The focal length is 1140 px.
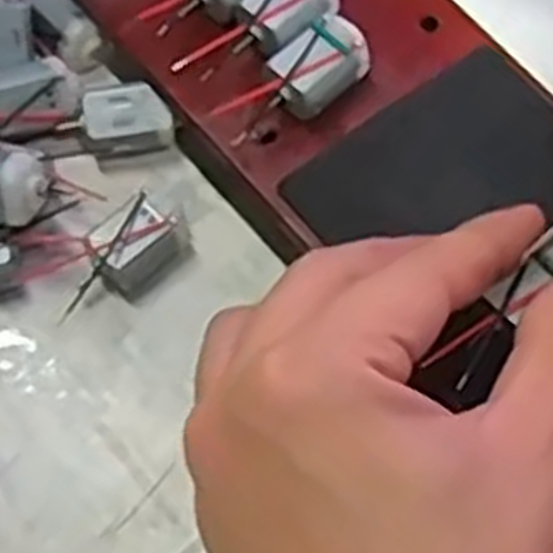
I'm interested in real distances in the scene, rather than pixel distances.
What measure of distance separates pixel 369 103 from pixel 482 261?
0.08 m

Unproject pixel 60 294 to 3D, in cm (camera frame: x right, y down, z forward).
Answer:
(-6.1, 0.5, 32.3)

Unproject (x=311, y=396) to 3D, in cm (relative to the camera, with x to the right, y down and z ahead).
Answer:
(0.7, 2.3, 21.8)

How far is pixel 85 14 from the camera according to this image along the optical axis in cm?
34.3

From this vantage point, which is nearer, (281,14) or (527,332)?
(527,332)

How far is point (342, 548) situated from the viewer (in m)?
0.21

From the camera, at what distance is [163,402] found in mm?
311

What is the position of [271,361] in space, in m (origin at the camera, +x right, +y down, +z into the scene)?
(-0.001, 0.017, 0.226)

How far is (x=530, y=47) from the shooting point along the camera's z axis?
0.36 meters

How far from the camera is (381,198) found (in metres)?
0.31

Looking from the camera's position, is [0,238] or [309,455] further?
[0,238]

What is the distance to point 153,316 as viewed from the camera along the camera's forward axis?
32.2cm

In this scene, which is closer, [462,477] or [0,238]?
[462,477]

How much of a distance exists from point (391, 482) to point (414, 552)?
0.044 feet

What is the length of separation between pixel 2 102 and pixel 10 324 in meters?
0.06

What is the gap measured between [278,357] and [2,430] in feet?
0.37

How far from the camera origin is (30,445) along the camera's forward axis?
0.31 metres

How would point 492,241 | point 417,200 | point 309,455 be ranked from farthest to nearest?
point 417,200, point 492,241, point 309,455

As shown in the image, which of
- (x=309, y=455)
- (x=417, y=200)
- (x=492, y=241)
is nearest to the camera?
(x=309, y=455)

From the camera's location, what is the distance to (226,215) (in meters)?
0.34

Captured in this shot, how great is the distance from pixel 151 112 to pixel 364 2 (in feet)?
0.23

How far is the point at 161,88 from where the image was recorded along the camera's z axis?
32.8cm

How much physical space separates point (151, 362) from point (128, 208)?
0.04 metres
